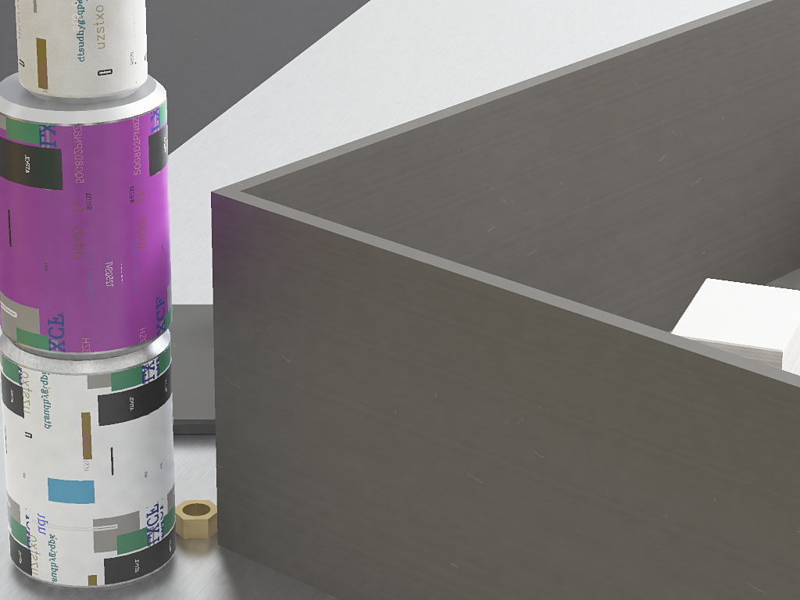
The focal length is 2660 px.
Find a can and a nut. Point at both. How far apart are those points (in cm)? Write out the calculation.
Can: pixel (89, 466), depth: about 113.5 cm
Nut: pixel (196, 519), depth: about 120.5 cm
Gap in the image plane: about 4.9 cm
Depth gap = 120.5 - 113.5 = 7.0 cm
Distance = sqrt(gap in the image plane^2 + depth gap^2) = sqrt(4.9^2 + 7.0^2) = 8.5 cm
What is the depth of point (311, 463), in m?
1.145
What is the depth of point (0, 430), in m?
1.314
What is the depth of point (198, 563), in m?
1.187
